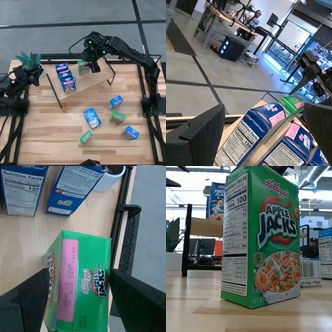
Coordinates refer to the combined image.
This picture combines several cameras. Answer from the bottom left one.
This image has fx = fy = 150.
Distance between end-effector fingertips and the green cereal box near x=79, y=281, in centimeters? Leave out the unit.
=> 1.2
